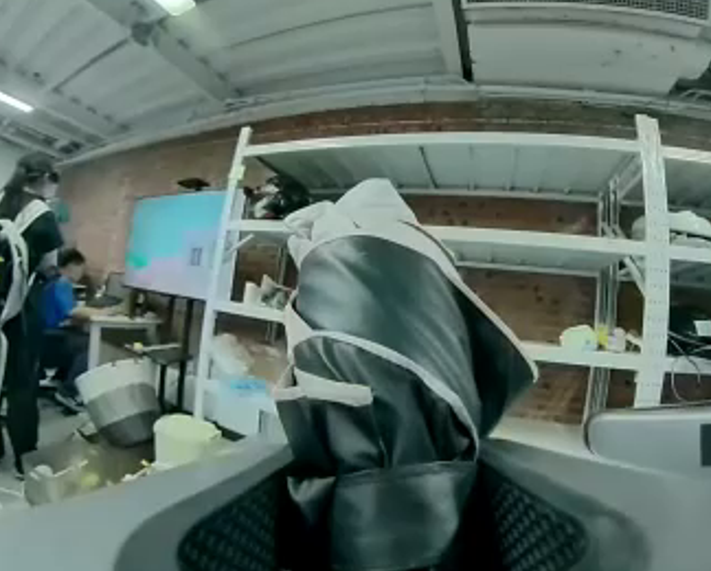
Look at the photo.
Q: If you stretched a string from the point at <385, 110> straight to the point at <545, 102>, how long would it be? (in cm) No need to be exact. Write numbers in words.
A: one hundred seven centimetres
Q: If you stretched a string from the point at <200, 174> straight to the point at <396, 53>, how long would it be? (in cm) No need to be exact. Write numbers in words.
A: one hundred eighty-eight centimetres
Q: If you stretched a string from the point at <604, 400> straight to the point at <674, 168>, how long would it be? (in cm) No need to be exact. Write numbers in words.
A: one hundred seventeen centimetres
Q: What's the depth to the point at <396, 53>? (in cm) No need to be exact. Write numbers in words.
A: two hundred three centimetres
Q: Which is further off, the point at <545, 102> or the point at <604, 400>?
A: the point at <545, 102>
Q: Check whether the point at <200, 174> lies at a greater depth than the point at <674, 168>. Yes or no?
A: yes
